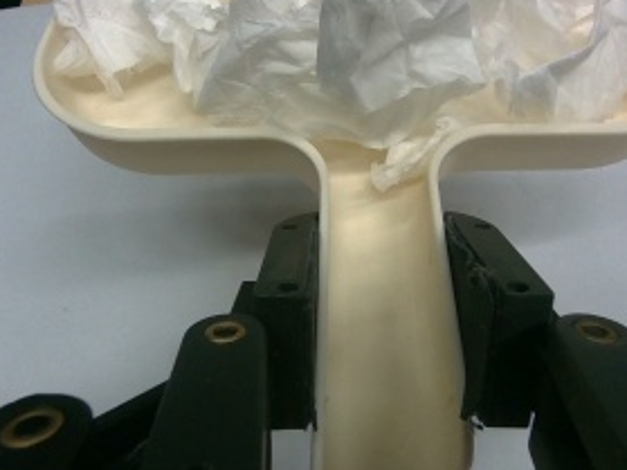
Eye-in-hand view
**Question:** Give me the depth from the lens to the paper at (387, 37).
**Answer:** 106 mm.

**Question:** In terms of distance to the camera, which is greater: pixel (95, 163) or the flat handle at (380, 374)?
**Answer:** Pixel (95, 163).

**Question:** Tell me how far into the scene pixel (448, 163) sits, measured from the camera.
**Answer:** 107 mm.

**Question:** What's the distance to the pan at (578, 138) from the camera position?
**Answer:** 103 mm.

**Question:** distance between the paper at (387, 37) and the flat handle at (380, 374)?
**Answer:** 71 mm.

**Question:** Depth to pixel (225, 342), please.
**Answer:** 68 mm.

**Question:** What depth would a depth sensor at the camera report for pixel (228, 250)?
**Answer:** 204 mm.

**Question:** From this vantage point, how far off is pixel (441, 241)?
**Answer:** 93 mm.

